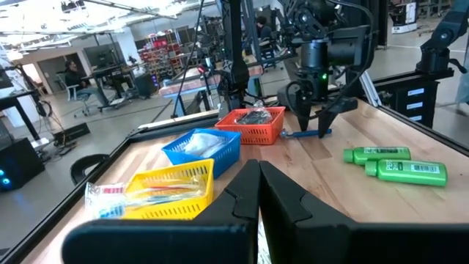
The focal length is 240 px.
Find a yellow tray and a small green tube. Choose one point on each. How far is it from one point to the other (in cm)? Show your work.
Yellow tray: at (183, 209), depth: about 34.8 cm
Small green tube: at (411, 171), depth: about 33.7 cm
Gap in the image plane: about 33.4 cm
Depth gap = 34.8 - 33.7 = 1.1 cm
Distance = sqrt(gap in the image plane^2 + depth gap^2) = sqrt(33.4^2 + 1.1^2) = 33.4 cm
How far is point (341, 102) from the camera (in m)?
0.447
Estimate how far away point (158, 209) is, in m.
0.345
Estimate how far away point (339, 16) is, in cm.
47.0
